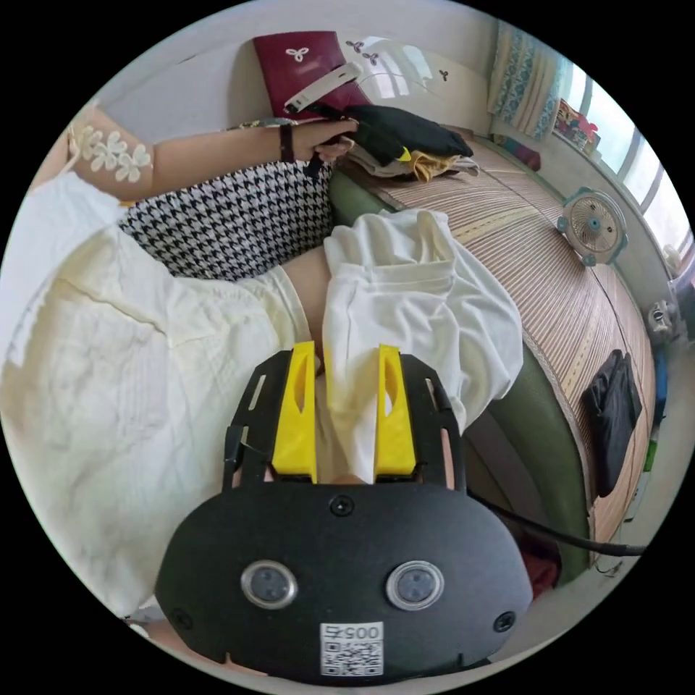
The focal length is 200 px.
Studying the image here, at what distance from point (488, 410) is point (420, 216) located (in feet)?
1.625

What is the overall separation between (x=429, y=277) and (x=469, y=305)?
75 millimetres

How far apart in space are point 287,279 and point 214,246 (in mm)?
384

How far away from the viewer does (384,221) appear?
11.64 inches

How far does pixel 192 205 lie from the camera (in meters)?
0.339

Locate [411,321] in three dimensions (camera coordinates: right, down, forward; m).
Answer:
(0.085, -0.039, 0.267)

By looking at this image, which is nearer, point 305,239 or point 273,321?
point 273,321

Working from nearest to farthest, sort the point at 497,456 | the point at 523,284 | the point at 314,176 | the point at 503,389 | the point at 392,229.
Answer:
the point at 503,389, the point at 392,229, the point at 523,284, the point at 314,176, the point at 497,456

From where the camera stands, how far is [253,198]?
43.0 cm

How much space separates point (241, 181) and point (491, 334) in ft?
2.153

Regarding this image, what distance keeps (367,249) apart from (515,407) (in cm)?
47.2

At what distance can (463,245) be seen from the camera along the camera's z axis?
0.429 metres

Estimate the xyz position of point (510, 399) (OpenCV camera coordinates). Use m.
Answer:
(0.377, 0.113, 0.375)

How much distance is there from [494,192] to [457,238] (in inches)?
18.93

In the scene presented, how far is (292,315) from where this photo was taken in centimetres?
29.7

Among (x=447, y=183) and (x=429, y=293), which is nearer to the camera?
(x=429, y=293)

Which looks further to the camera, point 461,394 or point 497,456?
point 497,456

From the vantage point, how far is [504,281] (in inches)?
15.60

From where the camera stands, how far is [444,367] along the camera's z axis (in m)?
0.250

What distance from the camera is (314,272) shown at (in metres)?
0.323

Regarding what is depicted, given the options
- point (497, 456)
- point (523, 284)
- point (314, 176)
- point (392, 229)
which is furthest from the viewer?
point (497, 456)

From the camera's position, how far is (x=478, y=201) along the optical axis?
49.6 centimetres

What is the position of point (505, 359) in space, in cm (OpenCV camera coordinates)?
(24.4, 1.4, 26.0)
